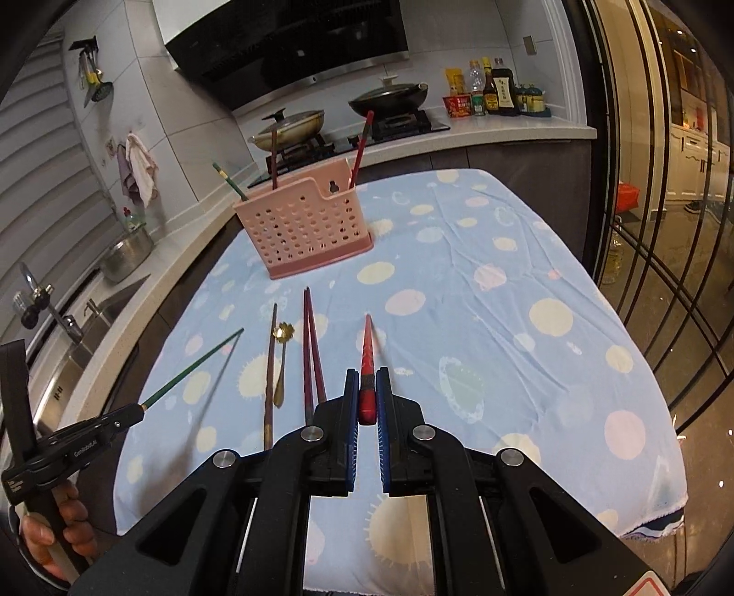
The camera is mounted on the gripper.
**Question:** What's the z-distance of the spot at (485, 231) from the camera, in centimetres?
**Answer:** Approx. 39.9 cm.

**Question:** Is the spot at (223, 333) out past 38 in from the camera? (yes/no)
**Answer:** No.

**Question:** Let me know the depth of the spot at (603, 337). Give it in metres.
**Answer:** Approx. 0.217 m.

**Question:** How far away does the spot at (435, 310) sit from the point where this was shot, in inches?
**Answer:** Approx. 12.3 in.

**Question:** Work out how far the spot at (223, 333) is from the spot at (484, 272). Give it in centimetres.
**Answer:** Approx. 38.0 cm.

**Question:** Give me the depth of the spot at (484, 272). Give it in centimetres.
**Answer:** Approx. 33.3 cm.

